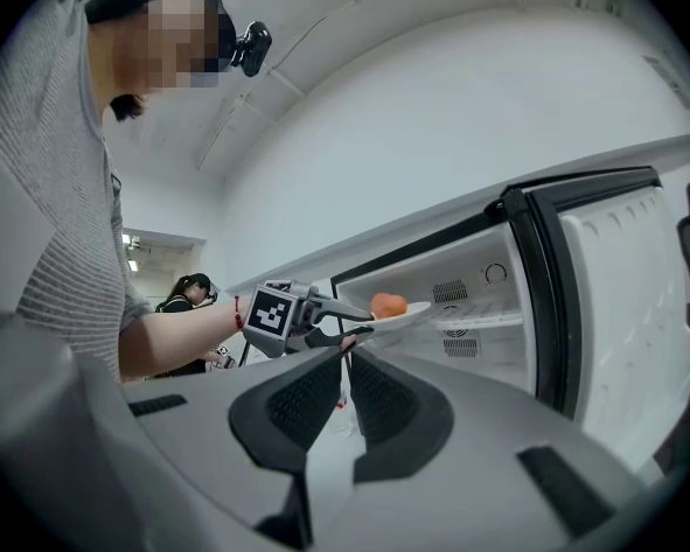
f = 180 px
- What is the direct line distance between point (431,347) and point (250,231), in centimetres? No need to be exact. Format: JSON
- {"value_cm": 168}
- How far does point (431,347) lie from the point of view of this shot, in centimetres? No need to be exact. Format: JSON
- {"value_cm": 45}
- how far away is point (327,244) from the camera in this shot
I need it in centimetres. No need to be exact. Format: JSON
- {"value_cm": 104}
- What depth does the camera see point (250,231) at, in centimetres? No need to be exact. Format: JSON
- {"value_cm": 152}
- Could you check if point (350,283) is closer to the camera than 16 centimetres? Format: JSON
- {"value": false}
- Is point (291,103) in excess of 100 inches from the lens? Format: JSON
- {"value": false}
